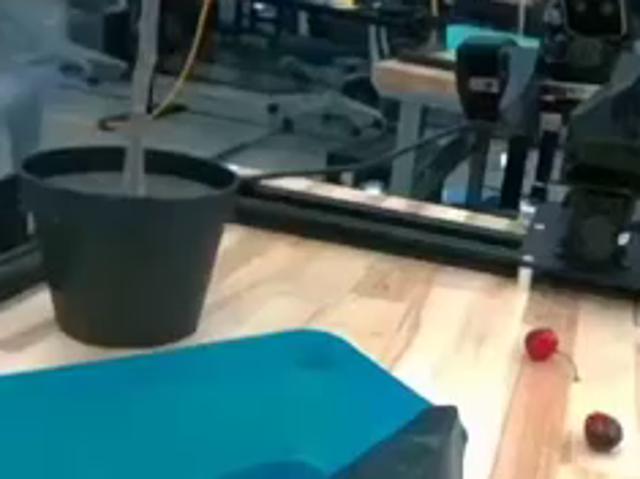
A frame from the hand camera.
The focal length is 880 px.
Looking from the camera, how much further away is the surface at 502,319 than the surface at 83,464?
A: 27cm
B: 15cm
A
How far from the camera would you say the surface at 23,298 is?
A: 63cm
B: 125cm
A
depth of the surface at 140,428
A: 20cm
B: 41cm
B
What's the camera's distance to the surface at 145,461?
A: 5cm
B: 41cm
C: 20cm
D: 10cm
B
